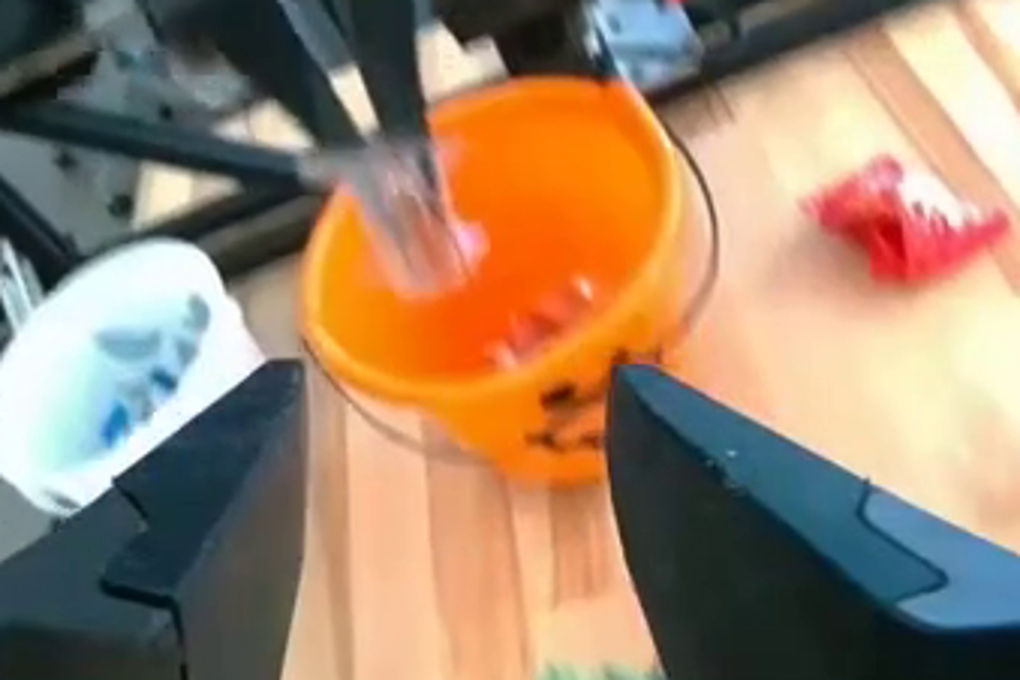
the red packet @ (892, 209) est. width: 6.7 centimeters
